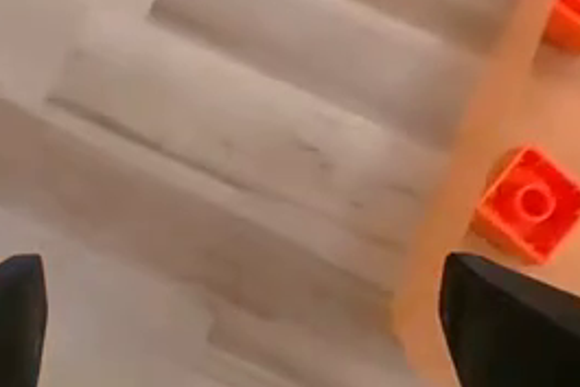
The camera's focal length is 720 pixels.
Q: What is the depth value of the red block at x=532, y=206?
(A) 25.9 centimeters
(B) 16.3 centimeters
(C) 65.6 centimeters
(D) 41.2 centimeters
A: A
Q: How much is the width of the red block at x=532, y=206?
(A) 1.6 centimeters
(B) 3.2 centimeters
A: B
